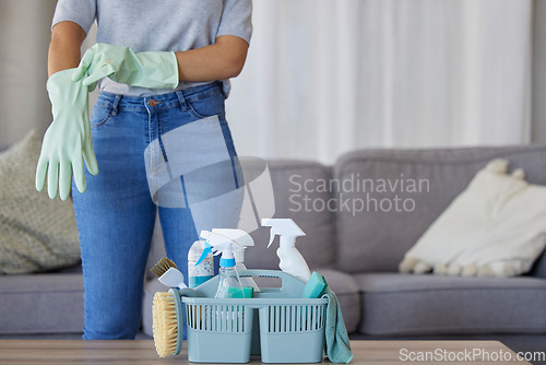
What's the camera's distance to the green rubber glove at (66, 138)? Tell me briefly.
Answer:
The green rubber glove at (66, 138) lies at roughly 187 centimetres from the camera.
Please verify whether the lens is less than 100 centimetres from the trigger spray bottle at (288, 247). True or false?
Answer:
False
Find the distance between the white spray bottle at (225, 263) and the camera. Tell me briefly.
Answer:
Looking through the camera, the white spray bottle at (225, 263) is about 171 centimetres away.
